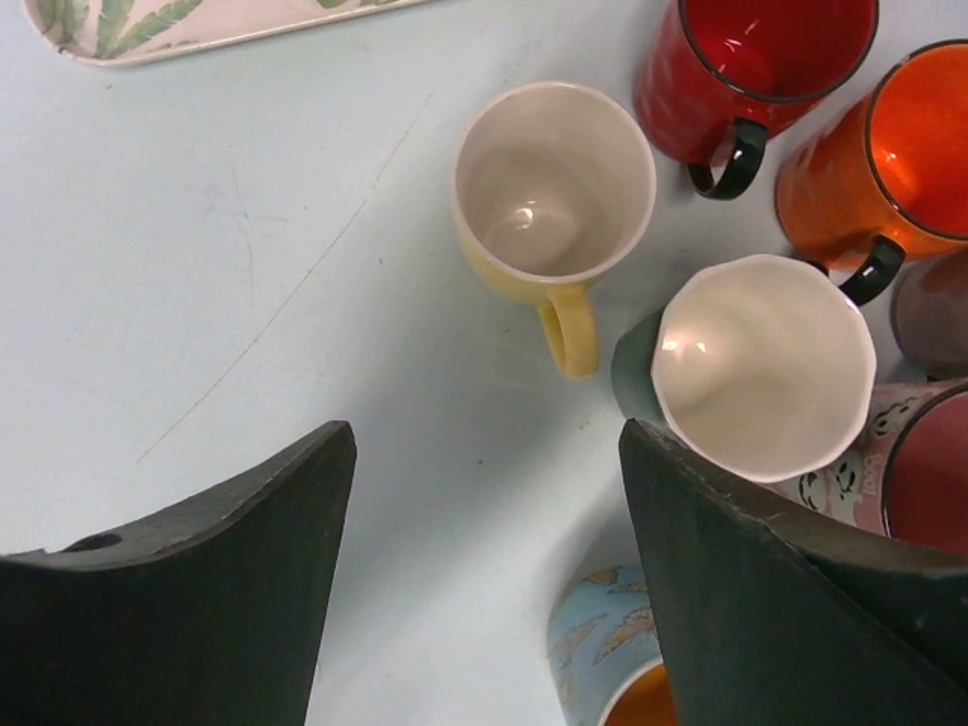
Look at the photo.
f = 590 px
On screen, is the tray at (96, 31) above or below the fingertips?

The tray at (96, 31) appears above the fingertips in the picture.

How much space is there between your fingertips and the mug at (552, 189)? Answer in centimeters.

Around 19.6 cm, I'd say.

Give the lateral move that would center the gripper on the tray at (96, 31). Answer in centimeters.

About 21.9 cm to the left.

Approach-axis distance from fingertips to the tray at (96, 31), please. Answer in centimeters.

The tray at (96, 31) is 27.0 cm ahead.

